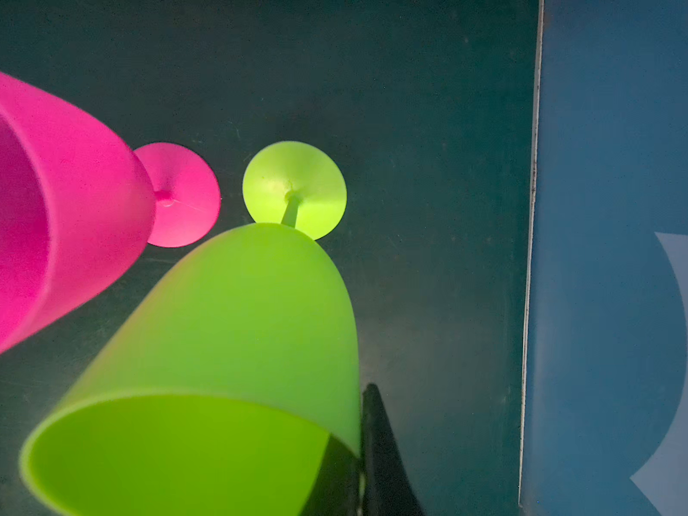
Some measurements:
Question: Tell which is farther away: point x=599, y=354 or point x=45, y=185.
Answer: Checking point x=599, y=354 against point x=45, y=185, the farther from the camera turns out to be point x=599, y=354.

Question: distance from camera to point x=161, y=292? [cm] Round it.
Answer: Point x=161, y=292 sits 8 cm from the camera.

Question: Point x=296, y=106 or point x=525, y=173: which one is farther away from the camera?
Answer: In this photo, of point x=296, y=106 and point x=525, y=173, the more distant one is point x=525, y=173.

